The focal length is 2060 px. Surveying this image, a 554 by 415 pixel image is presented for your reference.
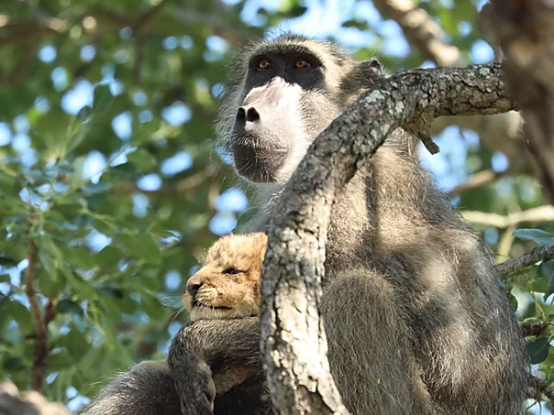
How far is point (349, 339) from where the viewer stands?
857cm

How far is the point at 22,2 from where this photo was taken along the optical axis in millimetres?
20787

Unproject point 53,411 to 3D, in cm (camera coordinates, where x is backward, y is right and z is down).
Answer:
(-503, -55, 50)

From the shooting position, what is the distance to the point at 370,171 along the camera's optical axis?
1033 cm

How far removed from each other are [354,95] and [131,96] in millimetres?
8974

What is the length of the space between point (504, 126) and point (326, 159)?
10.5 meters

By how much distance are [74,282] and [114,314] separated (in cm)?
88

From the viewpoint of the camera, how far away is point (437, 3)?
19.3 metres

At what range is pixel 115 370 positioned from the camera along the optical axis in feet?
37.4

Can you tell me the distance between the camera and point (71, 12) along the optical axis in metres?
18.9

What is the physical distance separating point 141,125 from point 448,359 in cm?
366

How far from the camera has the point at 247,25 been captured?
1910 cm

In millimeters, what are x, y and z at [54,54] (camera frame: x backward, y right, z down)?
(-23349, -2523, -1739)

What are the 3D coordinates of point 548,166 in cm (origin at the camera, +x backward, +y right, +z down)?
(-399, 52, -8)

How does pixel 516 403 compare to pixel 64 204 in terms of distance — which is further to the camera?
pixel 64 204

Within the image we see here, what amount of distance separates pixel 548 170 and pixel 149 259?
6759mm

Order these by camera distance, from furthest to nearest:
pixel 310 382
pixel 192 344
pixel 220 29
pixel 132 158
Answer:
pixel 220 29
pixel 132 158
pixel 192 344
pixel 310 382

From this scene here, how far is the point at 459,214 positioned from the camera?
10.9 meters

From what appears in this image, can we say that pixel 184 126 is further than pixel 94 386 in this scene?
Yes

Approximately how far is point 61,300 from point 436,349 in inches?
104

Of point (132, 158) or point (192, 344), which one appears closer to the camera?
point (192, 344)

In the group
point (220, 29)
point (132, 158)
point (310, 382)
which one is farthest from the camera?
point (220, 29)

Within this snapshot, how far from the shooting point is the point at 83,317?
1104cm
